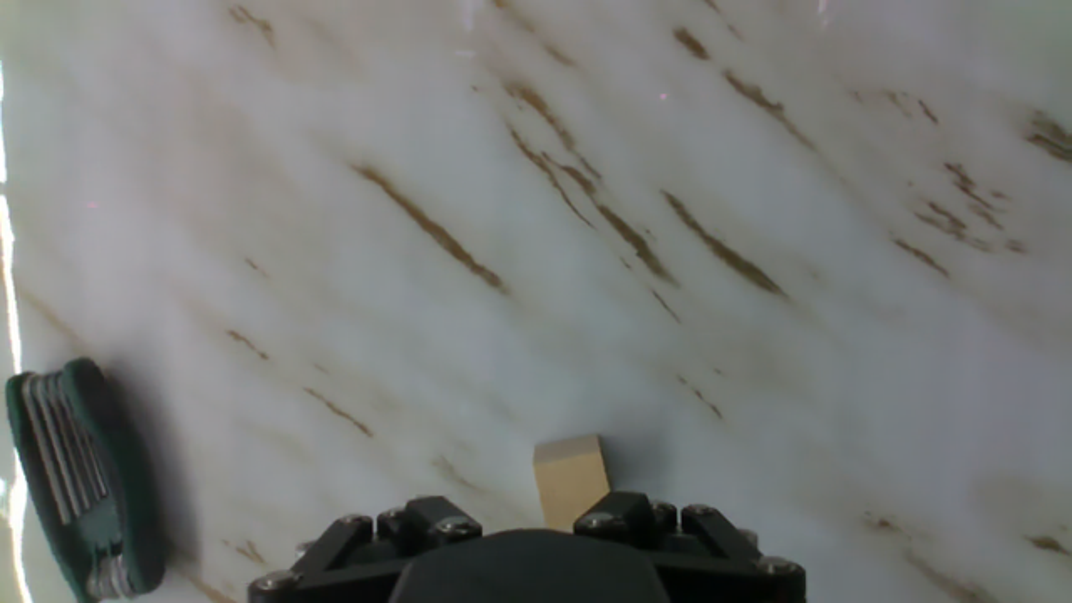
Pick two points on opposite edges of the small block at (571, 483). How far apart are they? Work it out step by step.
Physical span ~ 2.9 cm
Endpoints: (540, 490), (607, 476)
Apparent span = sqrt((607 - 540)**2 + (490 - 476)**2) = 68 px
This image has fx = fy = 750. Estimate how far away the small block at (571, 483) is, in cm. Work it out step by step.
Distance from the camera = focal length * physical span / apparent span = 750 * 2.9 / 68 = 32.0 cm
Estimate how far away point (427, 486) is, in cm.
35.3
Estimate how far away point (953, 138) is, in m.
0.333
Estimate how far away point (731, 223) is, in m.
0.339
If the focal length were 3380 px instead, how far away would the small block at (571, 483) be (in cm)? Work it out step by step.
Distance from the camera = focal length * physical span / apparent span = 3380 * 2.9 / 68 = 144.1 cm
